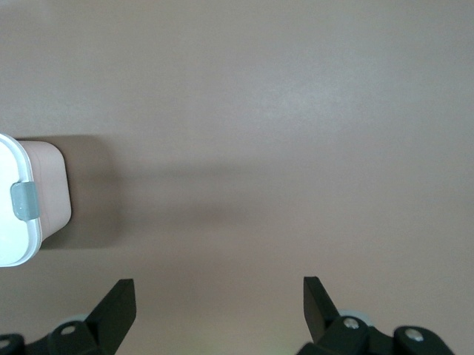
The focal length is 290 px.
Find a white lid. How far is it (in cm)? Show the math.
Pixel: (20, 227)
Edge pixels: (20, 146), (20, 263)
Apparent span = 263 − 146 = 117 px
True span ≈ 21.0 cm
Distance from the camera = focal length × true span / apparent span = 290 × 21.0 / 117 = 52.1 cm
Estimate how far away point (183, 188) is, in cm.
61.8
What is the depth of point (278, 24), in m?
0.549
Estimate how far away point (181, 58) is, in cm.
57.2
